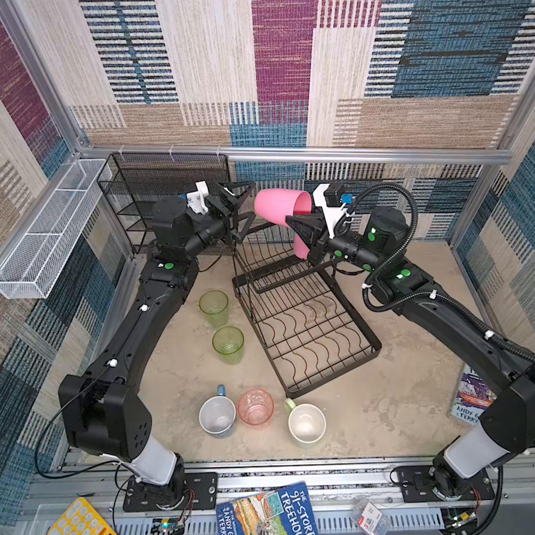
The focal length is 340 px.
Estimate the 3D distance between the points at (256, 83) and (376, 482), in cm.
98.9
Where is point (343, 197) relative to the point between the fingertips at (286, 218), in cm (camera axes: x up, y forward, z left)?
1.4, -11.1, -9.1
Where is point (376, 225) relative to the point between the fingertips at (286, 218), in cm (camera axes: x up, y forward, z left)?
-3.5, -13.6, -13.8
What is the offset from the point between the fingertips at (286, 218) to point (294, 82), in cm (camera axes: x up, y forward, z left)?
36.4, 16.3, -2.3
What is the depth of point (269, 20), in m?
0.733
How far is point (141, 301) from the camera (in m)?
0.532
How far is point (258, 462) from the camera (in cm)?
81.2
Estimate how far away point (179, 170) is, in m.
1.028
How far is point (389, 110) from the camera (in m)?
0.902
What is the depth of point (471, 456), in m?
0.590
